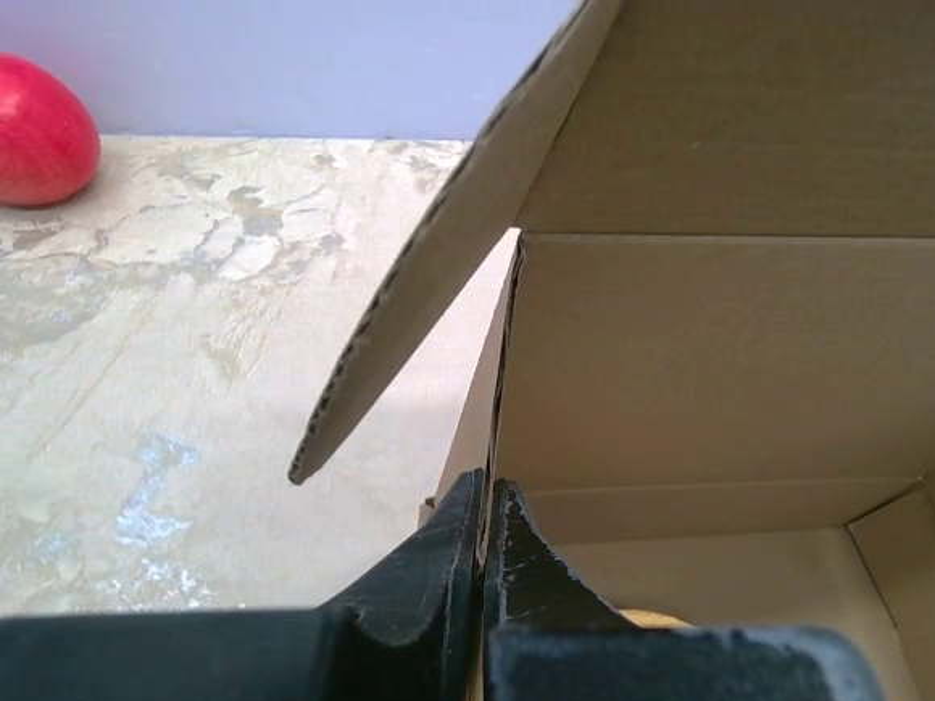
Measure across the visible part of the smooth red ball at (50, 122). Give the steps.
True span ≈ 7.0 cm
Endpoints: (50, 74), (50, 203)
Apparent span = 203 - 74 = 129 px
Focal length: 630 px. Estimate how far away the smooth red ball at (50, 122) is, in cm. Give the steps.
Distance = focal length * true span / apparent span = 630 * 7.0 / 129 = 34.2 cm
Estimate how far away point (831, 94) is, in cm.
10.5
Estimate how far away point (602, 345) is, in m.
0.17
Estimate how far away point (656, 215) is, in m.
0.13
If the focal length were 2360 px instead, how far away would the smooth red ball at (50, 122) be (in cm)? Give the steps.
Distance = focal length * true span / apparent span = 2360 * 7.0 / 129 = 128.1 cm
